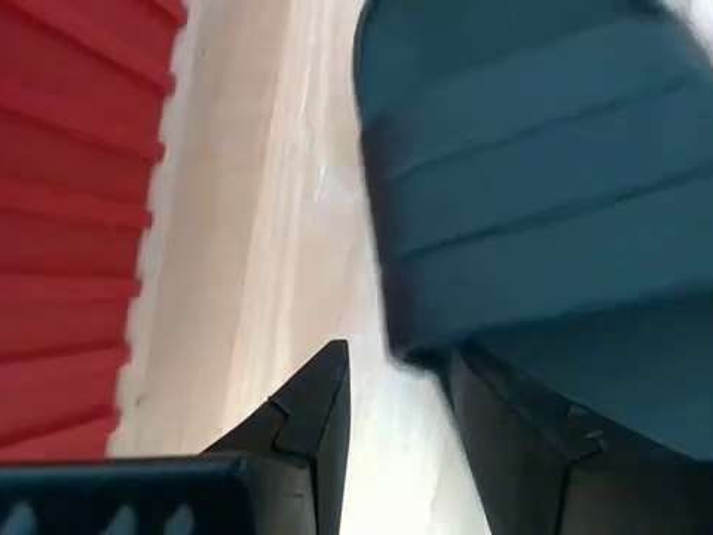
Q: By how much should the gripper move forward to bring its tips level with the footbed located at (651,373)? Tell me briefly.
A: Estimated 11 mm.
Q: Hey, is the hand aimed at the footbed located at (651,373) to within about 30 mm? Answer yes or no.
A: No.
